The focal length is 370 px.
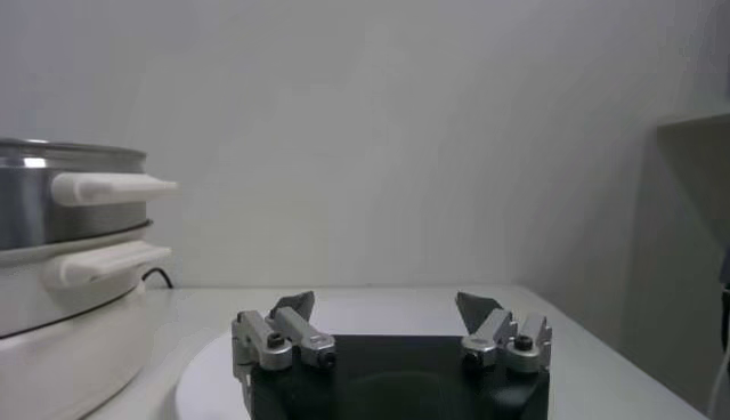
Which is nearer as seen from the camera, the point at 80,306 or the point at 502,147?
the point at 80,306

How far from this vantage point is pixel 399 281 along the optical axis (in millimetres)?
662

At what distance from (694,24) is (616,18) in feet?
0.420

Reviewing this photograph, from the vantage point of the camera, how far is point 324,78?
0.626 metres

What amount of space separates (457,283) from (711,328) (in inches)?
18.75

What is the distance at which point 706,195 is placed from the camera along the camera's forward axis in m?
0.648

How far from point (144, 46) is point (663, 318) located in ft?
3.392

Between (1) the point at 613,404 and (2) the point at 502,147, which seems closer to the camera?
(1) the point at 613,404

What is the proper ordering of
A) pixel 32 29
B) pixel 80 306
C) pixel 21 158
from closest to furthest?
pixel 21 158 → pixel 80 306 → pixel 32 29

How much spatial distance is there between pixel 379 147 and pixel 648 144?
465 millimetres

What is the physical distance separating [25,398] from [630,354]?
0.845 meters

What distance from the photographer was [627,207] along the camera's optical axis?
25.62 inches

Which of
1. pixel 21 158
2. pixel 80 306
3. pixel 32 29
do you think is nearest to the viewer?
pixel 21 158

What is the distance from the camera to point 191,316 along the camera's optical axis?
0.526 metres

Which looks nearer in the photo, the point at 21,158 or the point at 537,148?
the point at 21,158

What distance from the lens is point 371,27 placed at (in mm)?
617

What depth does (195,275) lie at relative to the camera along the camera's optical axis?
2.170ft

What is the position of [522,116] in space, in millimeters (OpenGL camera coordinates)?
(261, 161, -632)

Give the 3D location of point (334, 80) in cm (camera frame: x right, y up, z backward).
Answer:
(-5.8, 22.0, -62.7)

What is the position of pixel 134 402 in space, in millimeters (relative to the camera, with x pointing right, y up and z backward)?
(-207, -167, -325)

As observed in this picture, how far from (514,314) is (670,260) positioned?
0.366 m

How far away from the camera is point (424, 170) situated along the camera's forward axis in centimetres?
64.2

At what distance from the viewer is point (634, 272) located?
66.5cm
